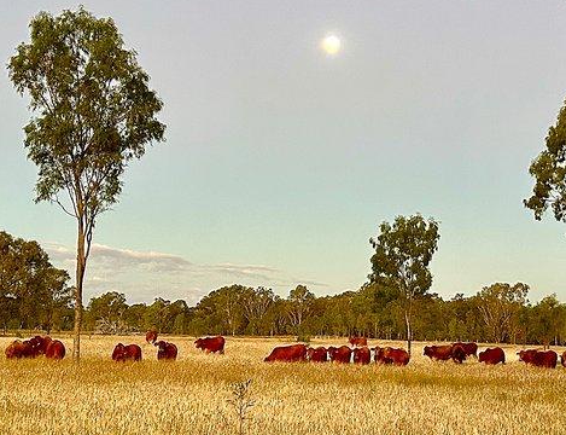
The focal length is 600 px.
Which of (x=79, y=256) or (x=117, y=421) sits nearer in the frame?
(x=117, y=421)

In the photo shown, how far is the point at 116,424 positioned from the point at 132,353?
16.9 metres

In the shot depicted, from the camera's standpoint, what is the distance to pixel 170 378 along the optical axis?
1567 cm

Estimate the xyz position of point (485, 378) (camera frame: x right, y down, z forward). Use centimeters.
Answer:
(624, 497, 1843)

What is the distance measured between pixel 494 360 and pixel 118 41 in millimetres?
22558

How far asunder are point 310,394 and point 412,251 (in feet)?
102

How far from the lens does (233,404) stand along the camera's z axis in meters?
9.02

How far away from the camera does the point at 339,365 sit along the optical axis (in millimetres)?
24145

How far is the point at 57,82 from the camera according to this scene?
76.9 feet

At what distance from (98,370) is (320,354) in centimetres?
1102

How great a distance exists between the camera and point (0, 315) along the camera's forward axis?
260ft

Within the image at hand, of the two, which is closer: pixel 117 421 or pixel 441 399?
pixel 117 421

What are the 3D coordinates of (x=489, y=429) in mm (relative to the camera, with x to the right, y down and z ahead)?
(2785, 2862, 8065)

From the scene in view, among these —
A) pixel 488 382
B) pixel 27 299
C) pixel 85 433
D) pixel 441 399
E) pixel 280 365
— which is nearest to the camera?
pixel 85 433

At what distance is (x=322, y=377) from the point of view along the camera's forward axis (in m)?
17.7

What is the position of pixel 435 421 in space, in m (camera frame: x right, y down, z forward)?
(2.24, 3.00, 8.80)

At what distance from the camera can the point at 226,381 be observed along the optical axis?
1505 cm

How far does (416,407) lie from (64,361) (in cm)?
1572

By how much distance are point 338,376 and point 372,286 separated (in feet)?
85.9

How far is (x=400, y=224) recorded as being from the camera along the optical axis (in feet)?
140

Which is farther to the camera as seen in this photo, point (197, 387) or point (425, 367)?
point (425, 367)

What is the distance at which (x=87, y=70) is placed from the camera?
23.5 meters

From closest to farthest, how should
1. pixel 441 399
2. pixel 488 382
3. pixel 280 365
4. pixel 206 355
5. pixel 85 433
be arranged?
pixel 85 433 < pixel 441 399 < pixel 488 382 < pixel 280 365 < pixel 206 355
